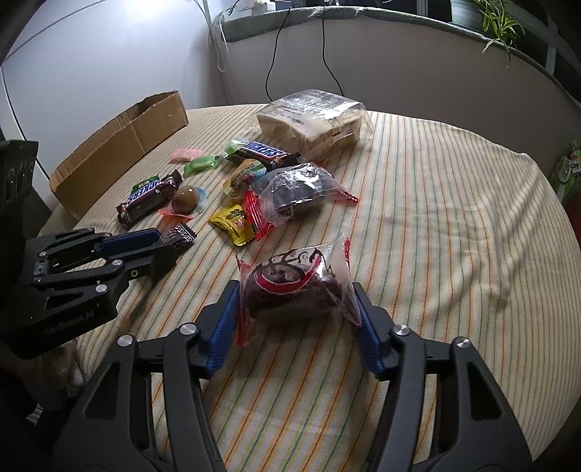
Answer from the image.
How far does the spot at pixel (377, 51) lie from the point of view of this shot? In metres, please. ~0.388 metres
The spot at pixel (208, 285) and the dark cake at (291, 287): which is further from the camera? the spot at pixel (208, 285)
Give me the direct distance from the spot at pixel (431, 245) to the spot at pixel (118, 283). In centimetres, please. ~19.8 centimetres
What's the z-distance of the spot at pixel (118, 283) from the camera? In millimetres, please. ~95 millimetres
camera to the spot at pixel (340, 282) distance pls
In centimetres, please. ~10.0 centimetres
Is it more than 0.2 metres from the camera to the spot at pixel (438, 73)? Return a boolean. true
